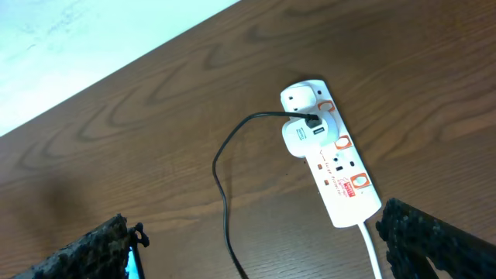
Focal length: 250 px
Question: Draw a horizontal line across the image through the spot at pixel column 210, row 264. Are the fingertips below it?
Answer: No.

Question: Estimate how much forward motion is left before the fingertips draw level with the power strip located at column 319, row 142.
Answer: 21.9 centimetres or so.

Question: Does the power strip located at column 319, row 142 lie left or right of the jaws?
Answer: From what I can see, right.

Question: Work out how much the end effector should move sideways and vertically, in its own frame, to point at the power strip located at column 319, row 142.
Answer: You'd move 9.3 centimetres to the right and 6.7 centimetres down.

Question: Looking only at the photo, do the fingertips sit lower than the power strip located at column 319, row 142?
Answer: Yes.

